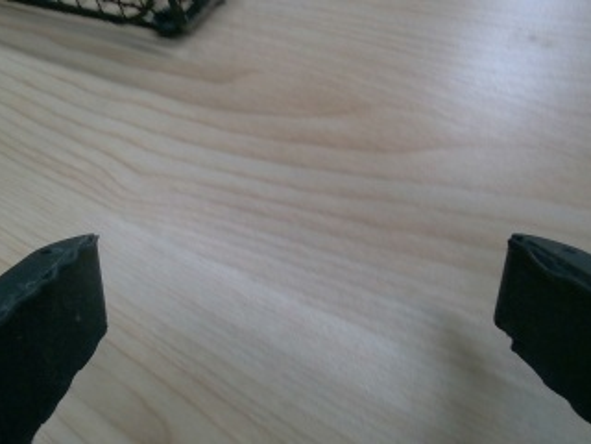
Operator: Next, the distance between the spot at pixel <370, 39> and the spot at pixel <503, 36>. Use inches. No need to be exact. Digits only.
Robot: 2
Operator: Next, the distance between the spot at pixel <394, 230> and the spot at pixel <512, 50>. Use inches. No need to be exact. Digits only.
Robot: 4
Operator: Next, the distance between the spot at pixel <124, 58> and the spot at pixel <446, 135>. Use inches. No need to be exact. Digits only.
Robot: 6
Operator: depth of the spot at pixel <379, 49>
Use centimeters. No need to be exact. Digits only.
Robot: 18
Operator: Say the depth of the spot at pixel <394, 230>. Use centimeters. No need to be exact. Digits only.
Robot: 13
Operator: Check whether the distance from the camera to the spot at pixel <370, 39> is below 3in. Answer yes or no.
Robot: no
